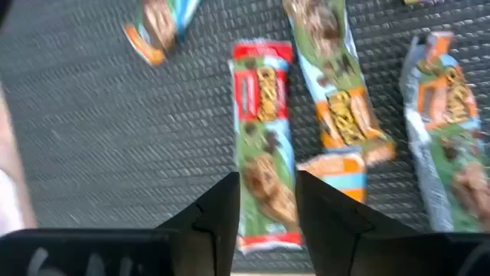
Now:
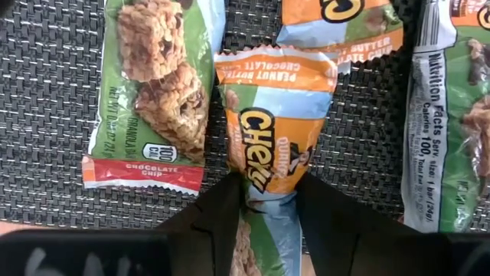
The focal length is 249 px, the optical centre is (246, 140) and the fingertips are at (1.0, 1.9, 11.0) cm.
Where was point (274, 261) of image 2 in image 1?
out of view
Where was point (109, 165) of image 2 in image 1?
[252, 239]
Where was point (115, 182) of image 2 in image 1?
[256, 246]
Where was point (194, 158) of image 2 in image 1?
[292, 227]
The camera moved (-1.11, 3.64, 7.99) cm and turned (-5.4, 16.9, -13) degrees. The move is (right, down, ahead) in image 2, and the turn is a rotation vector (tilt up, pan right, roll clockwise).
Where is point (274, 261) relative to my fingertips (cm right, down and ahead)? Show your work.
Same point in image 1: out of view, so can't triangulate
Depth ≈ 9.8 cm
Right of the camera = (x - centre x) * depth / focal length = (274 - 246) * 9.8 / 249 = 1.1 cm
Down from the camera = (y - centre y) * depth / focal length = (261 - 140) * 9.8 / 249 = 4.8 cm
Offset = (right, down, depth) - fingertips = (1.1, 4.8, 9.8) - (1.0, 1.9, 11.0) = (0.1, 2.9, -1.2) cm
Is that point where the fingertips would close? no
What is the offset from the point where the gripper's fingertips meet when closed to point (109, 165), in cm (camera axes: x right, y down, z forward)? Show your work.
Same point in image 1: (252, 239)
Lens distortion: small
With the camera's turn undone = (252, 239) rotated by (5.4, -16.9, 13) degrees = (158, 207)
Shift in x = 158 - 109 = 49 px
Pixels from centre = 158 - 246 = -88 px
Depth = (focal length * move right - pixels from centre * move ahead) / shift = (249 * (-1.11) - (-88) * 7.99) / 49 = (-276.39 - (-703.12)) / 49 = 426.73 / 49 = 8.7 cm
Right of the camera = (x - centre x) * depth / focal length = (109 - 246) * 8.7 / 249 = -4.8 cm
Down from the camera = (y - centre y) * depth / focal length = (165 - 140) * 8.7 / 249 = 0.9 cm
Offset = (right, down, depth) - fingertips = (-4.8, 0.9, 8.7) - (1.0, 1.9, 11.0) = (-5.8, -1.0, -2.3) cm
Is that point where the fingertips would close? no
